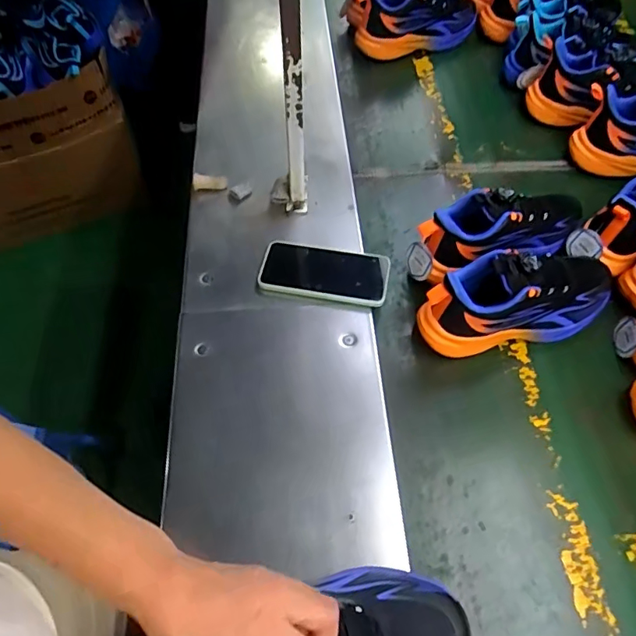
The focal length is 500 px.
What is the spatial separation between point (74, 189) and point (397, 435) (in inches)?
51.01

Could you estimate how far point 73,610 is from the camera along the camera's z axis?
1.425 feet

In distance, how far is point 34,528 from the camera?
0.943 feet

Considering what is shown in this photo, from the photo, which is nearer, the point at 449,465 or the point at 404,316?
the point at 449,465

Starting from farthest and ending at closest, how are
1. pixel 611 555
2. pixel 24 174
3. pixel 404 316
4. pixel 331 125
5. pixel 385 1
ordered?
pixel 24 174 → pixel 385 1 → pixel 331 125 → pixel 404 316 → pixel 611 555

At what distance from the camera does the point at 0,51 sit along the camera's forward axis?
3.778ft

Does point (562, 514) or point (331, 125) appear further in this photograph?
point (331, 125)

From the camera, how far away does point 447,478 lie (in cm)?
54.2

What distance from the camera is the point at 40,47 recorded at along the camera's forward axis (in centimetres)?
118.8

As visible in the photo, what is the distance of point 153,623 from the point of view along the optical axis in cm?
29.7

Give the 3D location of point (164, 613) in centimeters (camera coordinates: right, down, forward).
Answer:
(-9.1, 17.4, 29.7)

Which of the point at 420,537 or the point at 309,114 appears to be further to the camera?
the point at 309,114

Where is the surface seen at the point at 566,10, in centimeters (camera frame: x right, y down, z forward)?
(41.8, -51.7, 84.7)

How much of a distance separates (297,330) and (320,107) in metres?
0.435

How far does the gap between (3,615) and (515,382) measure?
52.8cm

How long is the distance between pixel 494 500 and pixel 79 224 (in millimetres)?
1422

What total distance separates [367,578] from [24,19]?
1.354 meters

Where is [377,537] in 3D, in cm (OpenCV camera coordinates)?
(5.8, 21.2, 48.7)

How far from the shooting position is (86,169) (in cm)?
141.7

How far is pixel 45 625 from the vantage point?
34.7 cm

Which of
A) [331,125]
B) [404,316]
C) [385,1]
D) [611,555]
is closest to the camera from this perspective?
[611,555]

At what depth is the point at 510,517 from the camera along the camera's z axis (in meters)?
0.520

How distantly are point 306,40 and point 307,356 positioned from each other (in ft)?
1.962
